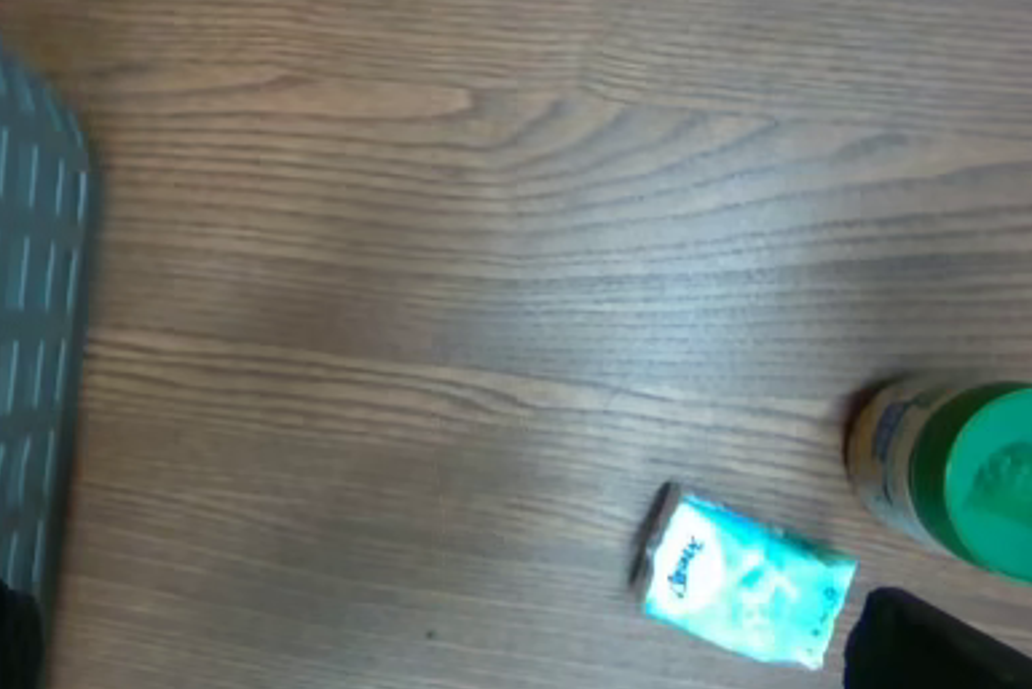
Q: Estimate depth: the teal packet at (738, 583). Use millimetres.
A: 343 millimetres
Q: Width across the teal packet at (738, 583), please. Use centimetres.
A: 4.9 centimetres
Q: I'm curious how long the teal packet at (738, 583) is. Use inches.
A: 3.1 inches
